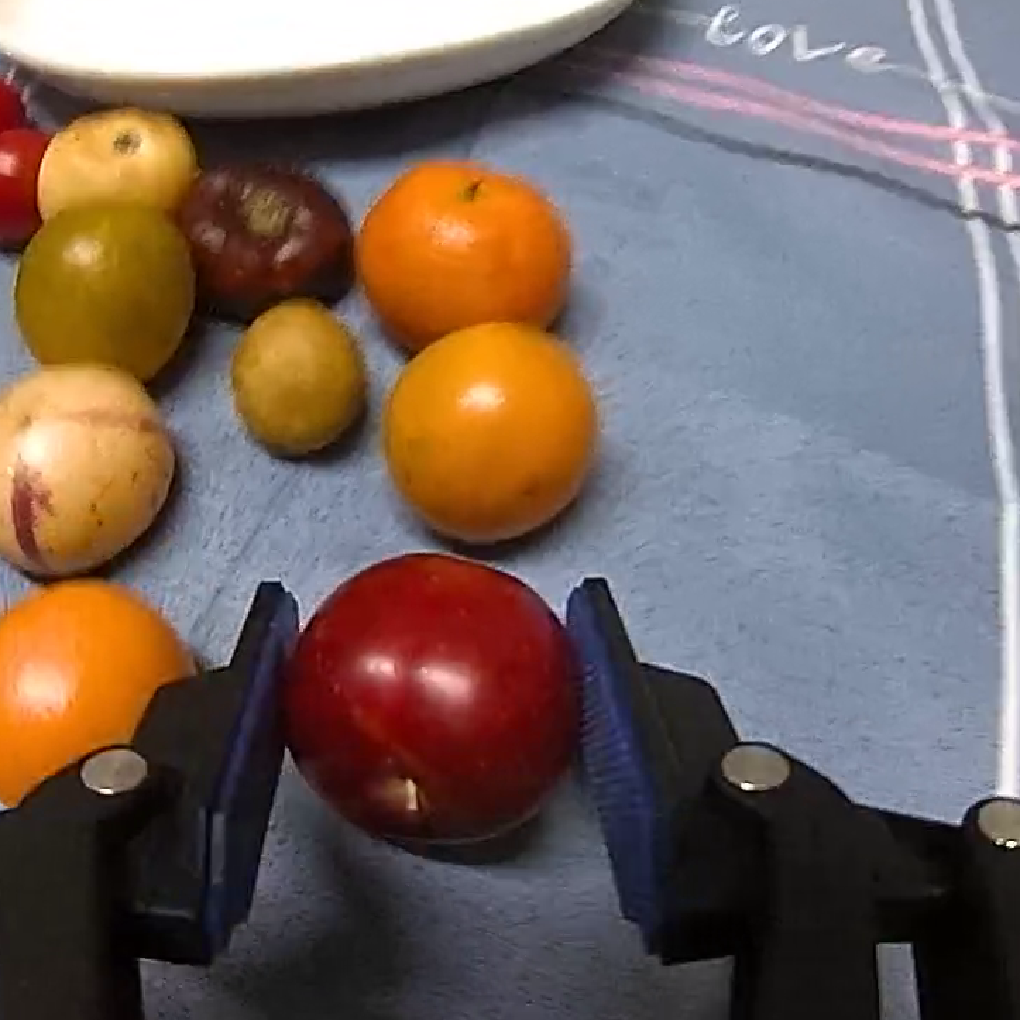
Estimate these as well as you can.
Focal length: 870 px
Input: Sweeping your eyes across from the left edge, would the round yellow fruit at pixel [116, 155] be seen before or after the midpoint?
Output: before
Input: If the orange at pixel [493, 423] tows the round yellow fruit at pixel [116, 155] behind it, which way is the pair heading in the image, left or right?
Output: right
